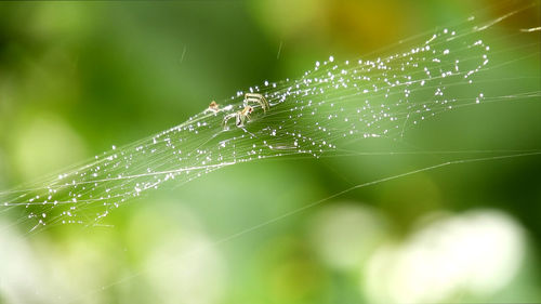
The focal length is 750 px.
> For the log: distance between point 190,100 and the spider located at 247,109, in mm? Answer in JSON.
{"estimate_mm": 15}
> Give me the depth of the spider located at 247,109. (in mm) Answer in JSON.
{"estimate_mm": 183}
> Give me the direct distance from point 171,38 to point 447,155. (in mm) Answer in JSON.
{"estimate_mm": 69}
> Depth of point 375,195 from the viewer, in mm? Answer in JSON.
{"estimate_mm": 173}
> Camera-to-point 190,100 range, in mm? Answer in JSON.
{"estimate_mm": 177}
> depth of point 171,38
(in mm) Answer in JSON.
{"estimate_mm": 178}
